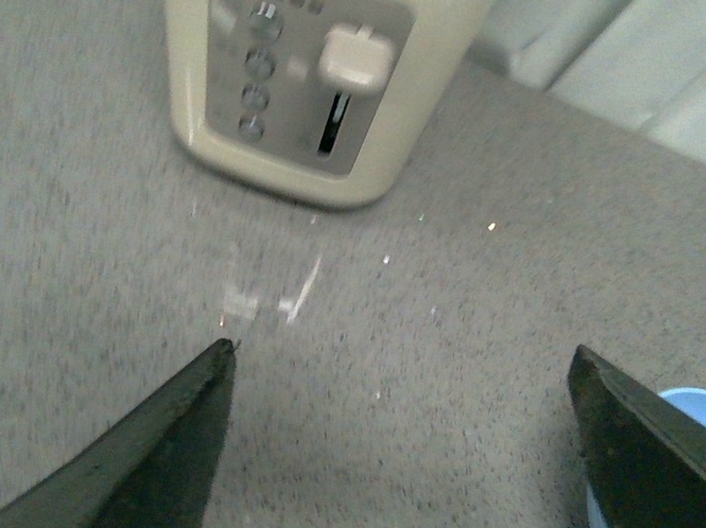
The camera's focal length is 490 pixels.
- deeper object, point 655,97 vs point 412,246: point 655,97
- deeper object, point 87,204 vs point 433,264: point 433,264
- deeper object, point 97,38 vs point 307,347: point 97,38
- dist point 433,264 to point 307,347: 11.0 centimetres
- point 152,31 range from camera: 36.3 centimetres
